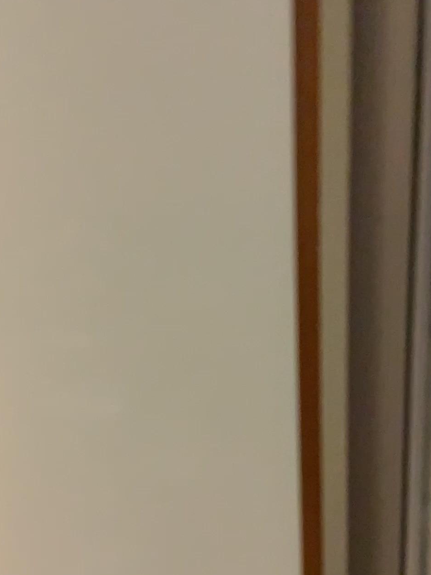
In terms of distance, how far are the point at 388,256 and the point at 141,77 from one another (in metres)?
0.27

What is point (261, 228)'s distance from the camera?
0.45 metres

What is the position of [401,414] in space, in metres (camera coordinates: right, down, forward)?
(0.14, 0.10, 0.55)

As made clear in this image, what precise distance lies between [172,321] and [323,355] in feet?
0.99

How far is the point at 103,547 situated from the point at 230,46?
34cm

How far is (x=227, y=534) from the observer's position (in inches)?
20.1

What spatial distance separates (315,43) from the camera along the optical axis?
0.51 metres

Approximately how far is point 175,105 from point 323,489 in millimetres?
613

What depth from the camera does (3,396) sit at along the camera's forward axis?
47 centimetres

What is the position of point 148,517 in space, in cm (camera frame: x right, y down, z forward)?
(-5, 16, 50)

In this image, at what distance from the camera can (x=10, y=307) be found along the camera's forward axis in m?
0.45

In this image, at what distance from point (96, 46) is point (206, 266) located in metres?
0.14

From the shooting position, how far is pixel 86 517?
50 centimetres

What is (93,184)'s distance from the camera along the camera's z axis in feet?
1.42

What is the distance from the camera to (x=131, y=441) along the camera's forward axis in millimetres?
484

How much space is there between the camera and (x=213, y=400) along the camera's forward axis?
479mm

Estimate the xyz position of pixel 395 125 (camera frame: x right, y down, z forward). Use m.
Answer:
(0.13, -0.11, 0.52)
